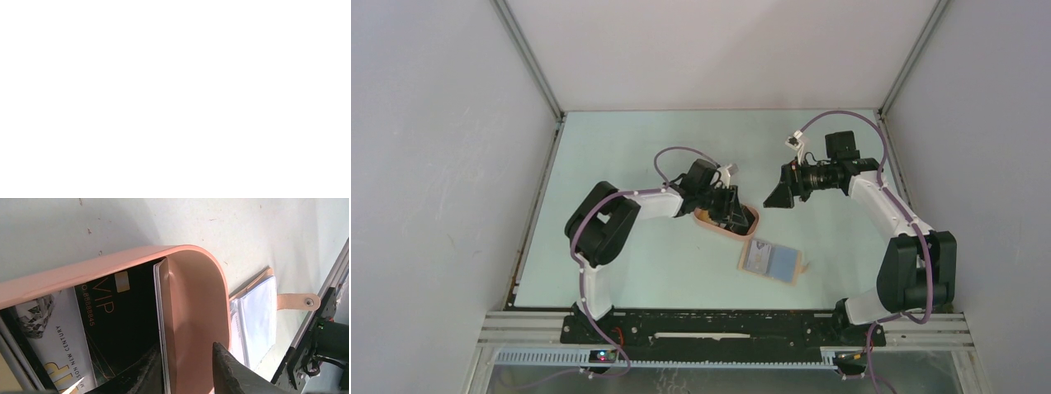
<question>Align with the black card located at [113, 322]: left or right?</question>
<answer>left</answer>
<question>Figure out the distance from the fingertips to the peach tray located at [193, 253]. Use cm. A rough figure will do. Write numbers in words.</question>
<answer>five centimetres</answer>
